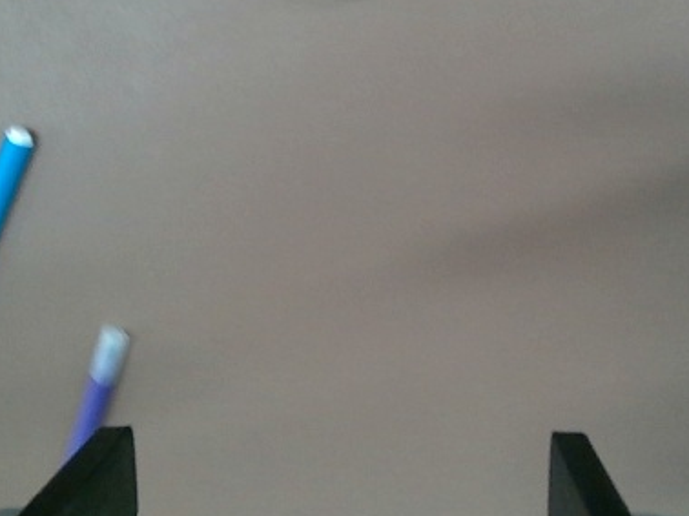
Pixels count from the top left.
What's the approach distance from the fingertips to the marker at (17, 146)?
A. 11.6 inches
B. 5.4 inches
A. 11.6 inches
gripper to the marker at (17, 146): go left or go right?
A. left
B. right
A. left
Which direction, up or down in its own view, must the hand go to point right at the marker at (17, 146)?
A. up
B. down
A. up
